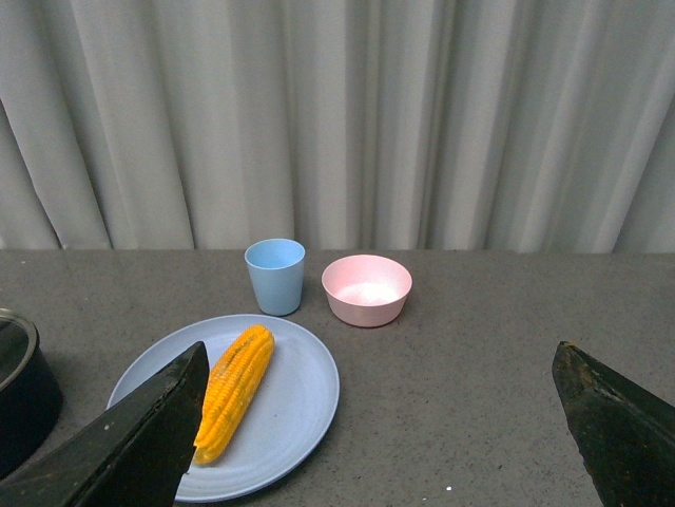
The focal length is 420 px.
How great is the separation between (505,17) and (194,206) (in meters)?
0.536

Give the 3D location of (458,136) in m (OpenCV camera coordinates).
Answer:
(0.187, -0.190, 0.653)

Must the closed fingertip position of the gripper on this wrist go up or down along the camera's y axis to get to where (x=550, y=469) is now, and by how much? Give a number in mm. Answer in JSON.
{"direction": "down", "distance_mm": 166}

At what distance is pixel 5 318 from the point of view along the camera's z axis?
425mm

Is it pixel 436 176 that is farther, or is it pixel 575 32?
pixel 436 176

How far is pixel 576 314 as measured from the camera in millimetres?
568

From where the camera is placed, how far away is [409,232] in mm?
720

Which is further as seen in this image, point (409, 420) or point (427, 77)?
point (427, 77)

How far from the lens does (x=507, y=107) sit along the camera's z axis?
2.060 ft

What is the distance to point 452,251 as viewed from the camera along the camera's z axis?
72.2 centimetres

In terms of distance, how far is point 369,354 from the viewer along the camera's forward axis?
501 mm

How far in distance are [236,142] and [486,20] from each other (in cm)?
38.6

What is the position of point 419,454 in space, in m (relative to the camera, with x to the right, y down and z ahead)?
(0.075, 0.181, 0.386)

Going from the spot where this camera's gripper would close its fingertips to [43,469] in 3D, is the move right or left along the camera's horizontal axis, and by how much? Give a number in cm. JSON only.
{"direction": "left", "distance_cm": 5.2}

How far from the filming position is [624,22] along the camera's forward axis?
1.841ft

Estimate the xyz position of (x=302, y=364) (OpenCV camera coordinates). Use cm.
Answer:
(-4.1, 11.9, 47.1)

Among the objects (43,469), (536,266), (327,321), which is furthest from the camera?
(536,266)

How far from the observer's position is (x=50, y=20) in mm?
554

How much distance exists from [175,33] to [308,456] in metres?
0.551

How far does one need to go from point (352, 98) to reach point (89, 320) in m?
0.477

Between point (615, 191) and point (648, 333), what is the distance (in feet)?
0.796

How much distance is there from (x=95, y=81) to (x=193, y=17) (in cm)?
16.0

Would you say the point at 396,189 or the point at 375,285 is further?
the point at 396,189

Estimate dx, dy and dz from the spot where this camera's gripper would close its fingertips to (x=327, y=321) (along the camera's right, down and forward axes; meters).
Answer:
(-0.022, 0.061, 0.455)

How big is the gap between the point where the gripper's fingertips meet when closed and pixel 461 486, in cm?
32.7

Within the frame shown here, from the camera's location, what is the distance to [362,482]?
14.29 inches

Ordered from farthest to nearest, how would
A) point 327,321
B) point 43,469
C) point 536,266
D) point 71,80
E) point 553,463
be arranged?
point 536,266 → point 71,80 → point 327,321 → point 553,463 → point 43,469
